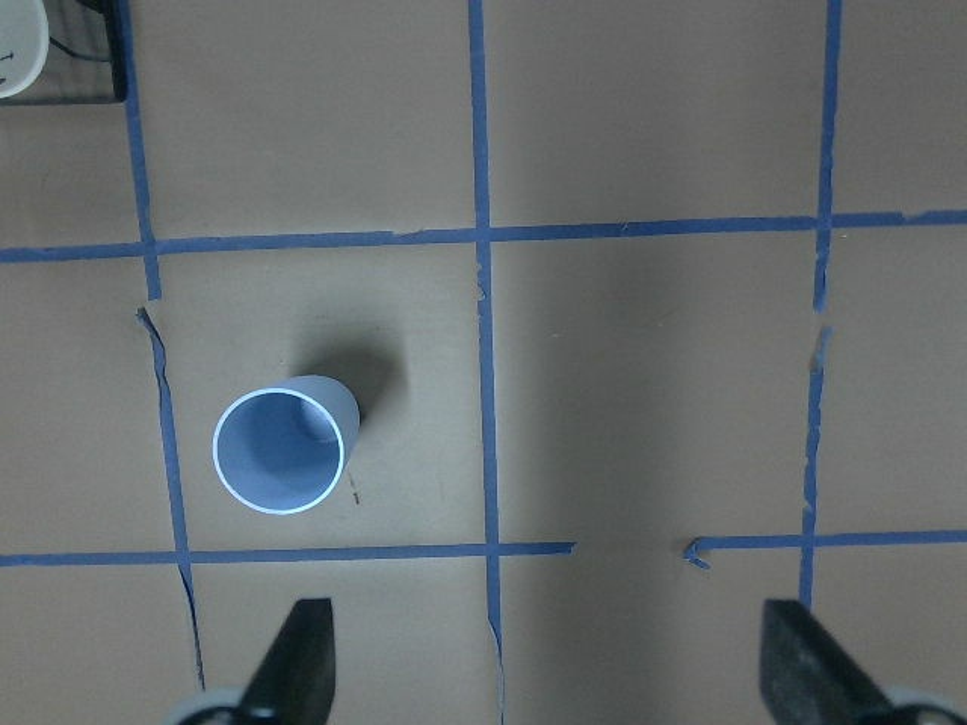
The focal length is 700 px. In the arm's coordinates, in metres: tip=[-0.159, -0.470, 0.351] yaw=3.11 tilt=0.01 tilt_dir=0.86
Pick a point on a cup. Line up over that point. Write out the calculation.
Cup: at (283, 441)
Where the gripper would land: (512, 381)
Error right in the picture ≈ -0.168 m
Error up in the picture ≈ -0.037 m
Picture right, in the arm's axes = (cos(yaw), sin(yaw)) = (cos(3.11), sin(3.11)) = (-1.000, 0.032)
Picture up, in the arm's axes = (-sin(yaw), cos(yaw)) = (-0.032, -1.000)
Move = error right * picture right + error up * picture up = -0.168 * (-1.000, 0.032) + (-0.037) * (-0.032, -1.000) = (0.169, 0.032) m
Goal = tip + move = (-0.159, -0.470) + (0.169, 0.032) = (0.010, -0.438) m
Distance to move = sqrt(0.169^2 + 0.032^2) = 0.172 m
Already lined up (within 0.02 m)? 0.172 >= 0.02, so no
